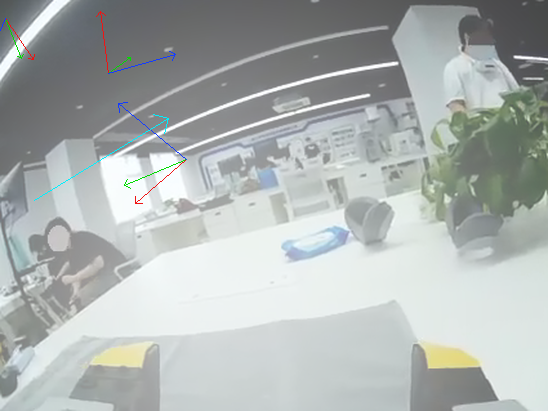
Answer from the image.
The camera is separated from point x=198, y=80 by 4.03 metres.
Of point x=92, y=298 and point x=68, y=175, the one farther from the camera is point x=68, y=175.
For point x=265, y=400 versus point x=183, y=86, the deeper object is point x=183, y=86.
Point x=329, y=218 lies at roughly 1.04 metres from the camera.
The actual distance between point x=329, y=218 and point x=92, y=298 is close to 1.98 metres.
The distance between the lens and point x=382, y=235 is 0.60 metres.
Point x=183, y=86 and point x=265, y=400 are 4.70 metres apart.
